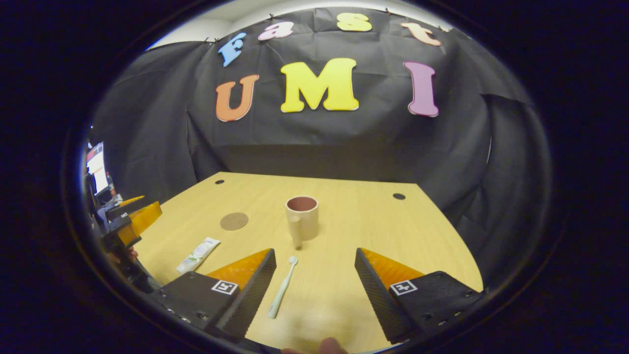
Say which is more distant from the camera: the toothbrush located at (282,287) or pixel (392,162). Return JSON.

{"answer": "pixel (392,162)"}

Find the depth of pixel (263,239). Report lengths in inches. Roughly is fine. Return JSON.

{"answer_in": 14}

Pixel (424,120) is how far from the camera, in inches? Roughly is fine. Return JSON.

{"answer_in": 20}

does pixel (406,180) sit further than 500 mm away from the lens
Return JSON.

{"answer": true}

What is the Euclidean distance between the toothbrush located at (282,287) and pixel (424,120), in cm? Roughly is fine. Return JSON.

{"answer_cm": 78}

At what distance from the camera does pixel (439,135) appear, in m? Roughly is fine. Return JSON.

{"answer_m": 0.50}

